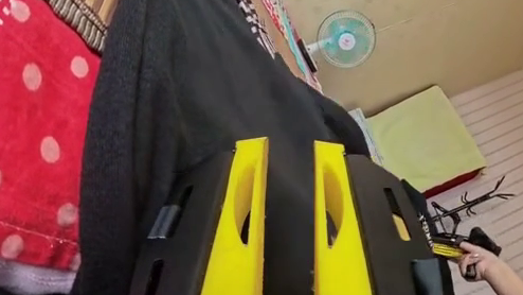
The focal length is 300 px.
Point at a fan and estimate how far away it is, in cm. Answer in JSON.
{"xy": [344, 38], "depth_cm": 204.1}
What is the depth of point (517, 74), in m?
3.161
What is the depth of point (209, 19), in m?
0.268
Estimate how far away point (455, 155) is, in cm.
267.9
